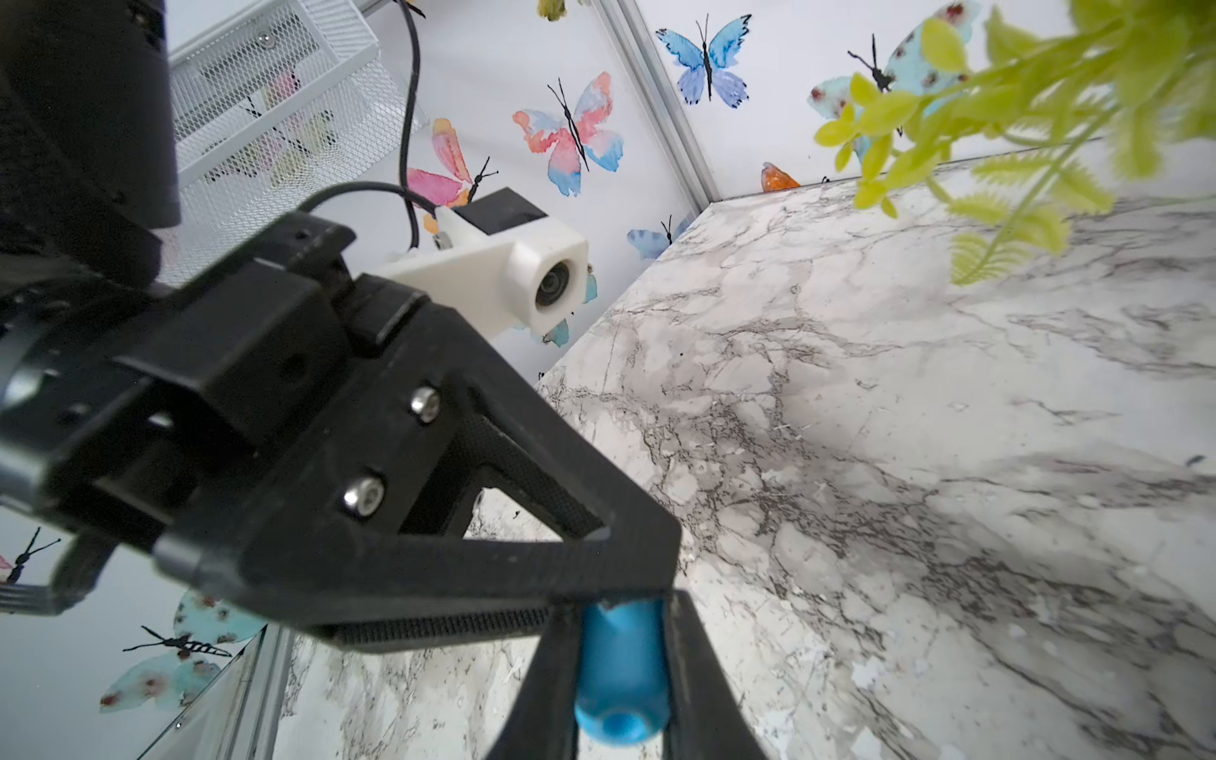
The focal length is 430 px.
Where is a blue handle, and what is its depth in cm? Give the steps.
Pixel: (618, 672)
Opposite edges: (579, 673), (668, 673)
Apparent size = 668 - 579 = 89 px
Physical size ≈ 1.6 cm
Distance = focal length × physical size / apparent size = 430 × 1.6 / 89 = 7.7 cm
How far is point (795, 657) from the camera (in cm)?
18.7
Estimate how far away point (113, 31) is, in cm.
8.5
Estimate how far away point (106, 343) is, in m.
0.07
